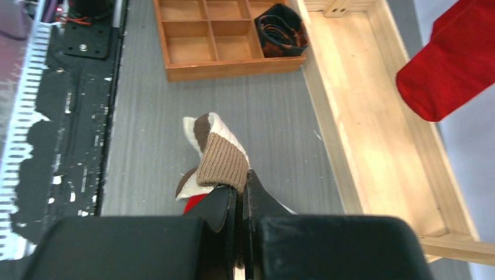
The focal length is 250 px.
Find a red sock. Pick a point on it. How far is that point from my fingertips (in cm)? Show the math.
Where the fingertips would meet: pixel (239, 173), depth ≈ 14.9 cm
Red sock: pixel (448, 74), depth ≈ 28.0 cm
Forward = object depth − fingertip depth = 28.0 − 14.9 = 13.1 cm
Right of the fingertips ≈ 23.1 cm
Down from the fingertips ≈ -9.5 cm
Distance = √(forward² + right² + down²) = √(13.1² + 23.1² + (-9.5)²) = 28.2 cm
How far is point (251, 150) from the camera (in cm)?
45.9
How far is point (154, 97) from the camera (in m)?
0.44
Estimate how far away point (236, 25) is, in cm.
48.0
